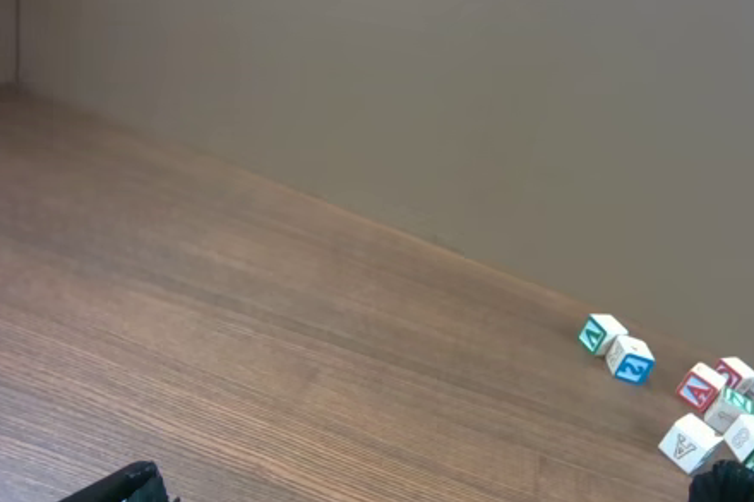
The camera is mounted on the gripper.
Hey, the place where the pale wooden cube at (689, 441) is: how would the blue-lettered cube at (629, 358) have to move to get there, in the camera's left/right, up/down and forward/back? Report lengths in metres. 0.017 m to the right, then 0.053 m down, then 0.086 m back
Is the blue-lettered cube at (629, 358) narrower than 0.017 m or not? no
